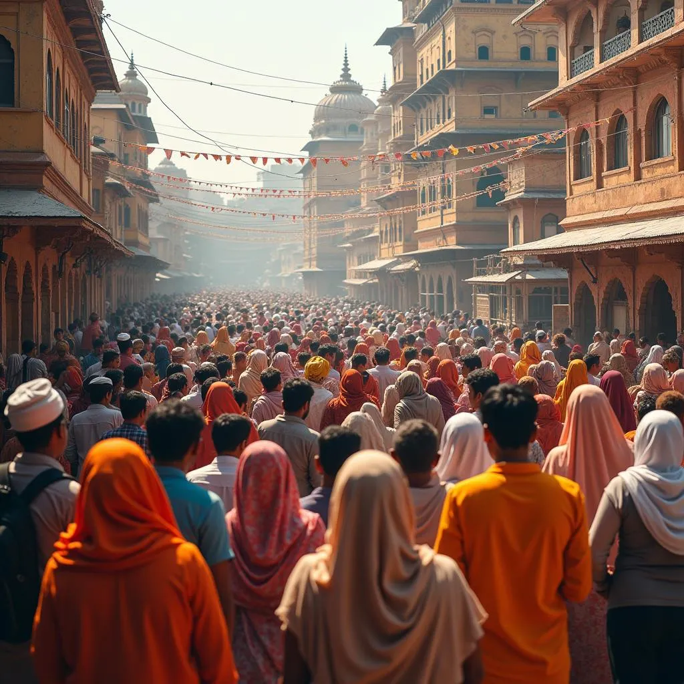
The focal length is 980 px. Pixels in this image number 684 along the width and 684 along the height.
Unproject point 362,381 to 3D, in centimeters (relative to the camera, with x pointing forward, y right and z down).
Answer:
(880, 18, 36)

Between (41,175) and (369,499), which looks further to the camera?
(41,175)

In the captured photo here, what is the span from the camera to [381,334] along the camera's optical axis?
58.4ft

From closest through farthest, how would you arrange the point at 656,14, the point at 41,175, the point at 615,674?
the point at 615,674
the point at 41,175
the point at 656,14

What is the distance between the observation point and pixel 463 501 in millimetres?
3561

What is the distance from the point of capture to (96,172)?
3644cm

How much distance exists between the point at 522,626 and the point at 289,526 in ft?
3.03

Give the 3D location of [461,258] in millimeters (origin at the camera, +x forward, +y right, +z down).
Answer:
(40719, 4971, -3495)

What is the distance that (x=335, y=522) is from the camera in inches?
113

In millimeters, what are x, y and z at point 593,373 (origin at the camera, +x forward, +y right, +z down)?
(10305, 2653, 328)

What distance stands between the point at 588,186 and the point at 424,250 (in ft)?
63.4

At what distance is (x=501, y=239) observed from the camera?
133ft

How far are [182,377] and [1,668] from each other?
503cm

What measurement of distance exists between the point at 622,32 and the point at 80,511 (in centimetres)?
2172

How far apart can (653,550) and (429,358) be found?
9273 millimetres

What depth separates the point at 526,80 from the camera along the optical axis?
4016cm

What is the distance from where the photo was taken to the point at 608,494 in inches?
162

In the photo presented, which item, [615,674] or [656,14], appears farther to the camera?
[656,14]

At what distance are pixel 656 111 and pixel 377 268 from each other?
33608 mm

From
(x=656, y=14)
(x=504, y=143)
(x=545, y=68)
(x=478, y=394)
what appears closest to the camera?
(x=478, y=394)

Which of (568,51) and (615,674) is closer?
(615,674)

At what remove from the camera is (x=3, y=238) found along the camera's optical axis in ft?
48.4

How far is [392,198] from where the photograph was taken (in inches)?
2078
